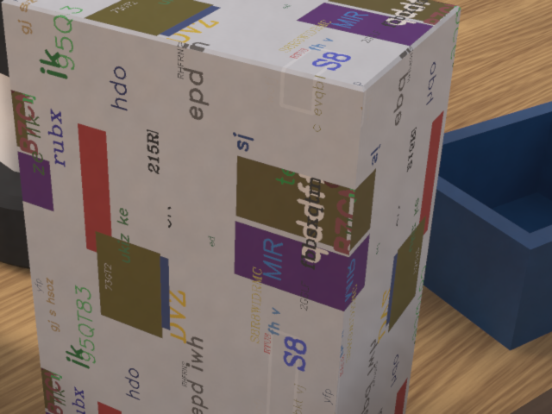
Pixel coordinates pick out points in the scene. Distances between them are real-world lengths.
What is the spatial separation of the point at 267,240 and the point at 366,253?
0.98 inches

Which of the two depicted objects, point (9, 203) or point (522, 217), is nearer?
point (9, 203)

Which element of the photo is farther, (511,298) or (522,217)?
(522,217)

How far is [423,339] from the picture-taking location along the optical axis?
38.9 cm

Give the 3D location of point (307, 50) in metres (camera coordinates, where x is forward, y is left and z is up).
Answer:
(0.234, -0.007, 0.037)

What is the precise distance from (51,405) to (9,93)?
0.138 m

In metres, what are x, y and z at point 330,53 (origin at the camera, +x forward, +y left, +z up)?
(0.233, -0.013, 0.036)

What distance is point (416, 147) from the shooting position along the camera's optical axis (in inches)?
10.39

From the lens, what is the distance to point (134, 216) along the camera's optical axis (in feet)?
0.878

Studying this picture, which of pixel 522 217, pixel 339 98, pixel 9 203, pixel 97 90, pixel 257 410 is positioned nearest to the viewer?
pixel 339 98

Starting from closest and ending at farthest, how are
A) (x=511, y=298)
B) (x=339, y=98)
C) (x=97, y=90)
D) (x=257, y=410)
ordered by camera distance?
(x=339, y=98)
(x=97, y=90)
(x=257, y=410)
(x=511, y=298)

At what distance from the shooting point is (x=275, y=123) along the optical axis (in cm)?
23.2

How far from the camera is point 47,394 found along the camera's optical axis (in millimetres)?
323

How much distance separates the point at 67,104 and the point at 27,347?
14.5 centimetres

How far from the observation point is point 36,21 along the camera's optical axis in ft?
0.832

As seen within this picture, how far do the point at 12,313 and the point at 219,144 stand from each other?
0.605 feet

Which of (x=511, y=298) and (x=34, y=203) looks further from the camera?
(x=511, y=298)

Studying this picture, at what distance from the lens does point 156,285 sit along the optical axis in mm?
276

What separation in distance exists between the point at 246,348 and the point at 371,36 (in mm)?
89

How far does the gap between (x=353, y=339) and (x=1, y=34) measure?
190mm

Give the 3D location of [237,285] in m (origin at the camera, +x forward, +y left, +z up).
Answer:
(0.261, 0.010, -0.020)

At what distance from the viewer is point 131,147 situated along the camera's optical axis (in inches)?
10.12

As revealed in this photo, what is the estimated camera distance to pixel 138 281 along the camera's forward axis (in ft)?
0.914
